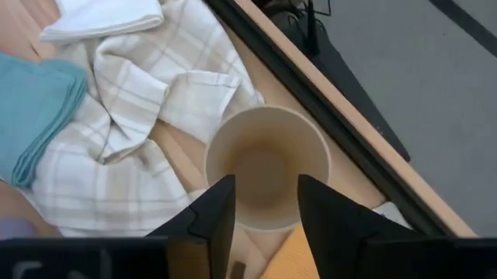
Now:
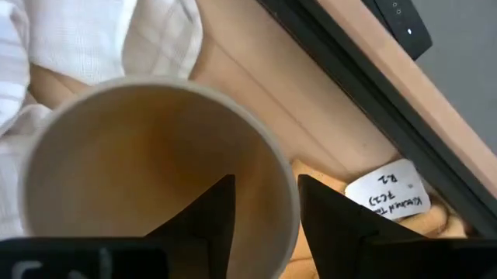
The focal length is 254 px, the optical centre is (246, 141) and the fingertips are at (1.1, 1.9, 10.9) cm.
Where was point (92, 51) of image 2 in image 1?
[198, 114]
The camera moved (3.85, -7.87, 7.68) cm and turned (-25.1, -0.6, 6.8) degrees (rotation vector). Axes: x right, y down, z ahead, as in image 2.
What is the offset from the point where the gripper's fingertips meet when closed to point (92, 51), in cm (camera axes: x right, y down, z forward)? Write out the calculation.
In image 1: (198, 114)
Lens distortion: small
With the camera's turn undone = (198, 114) rotated by (25.1, 0.6, -6.8) degrees = (183, -5)
Parallax in x = 183 − 92 = 91 px
Pixels from centre = 183 − 246 = -63 px
Depth = (focal length × move right − pixels from centre × move ahead) ÷ parallax = (254 × 3.85 − (-63) × 7.68) ÷ 91 = (977.9 − (-483.84)) ÷ 91 = 1461.74 ÷ 91 = 16.1 cm
Right of the camera ≈ -9.9 cm
Down from the camera ≈ -5.8 cm
From the fingertips = (right, down, depth) − fingertips = (-9.9, -5.8, 16.1) − (1.1, 1.9, 10.9) = (-11.0, -7.7, 5.2) cm
Between the fingers? no
